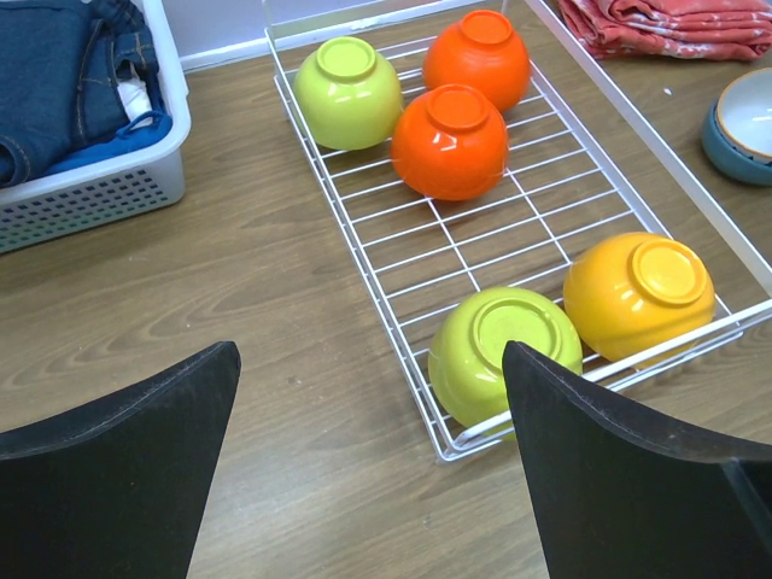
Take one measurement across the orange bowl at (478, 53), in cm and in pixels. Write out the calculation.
Actual span ≈ 9.8 cm
Edge pixels: (434, 41), (530, 71)
Apparent span = sqrt((530 - 434)^2 + (71 - 41)^2) = 101 px
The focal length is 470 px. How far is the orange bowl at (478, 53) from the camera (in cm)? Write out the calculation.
Depth = focal length * actual span / apparent span = 470 * 9.8 / 101 = 45.6 cm
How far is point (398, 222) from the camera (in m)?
0.467
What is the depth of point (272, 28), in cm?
42.6
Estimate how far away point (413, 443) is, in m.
0.377
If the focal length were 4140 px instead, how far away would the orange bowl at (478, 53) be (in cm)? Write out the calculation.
Depth = focal length * actual span / apparent span = 4140 * 9.8 / 101 = 401.7 cm
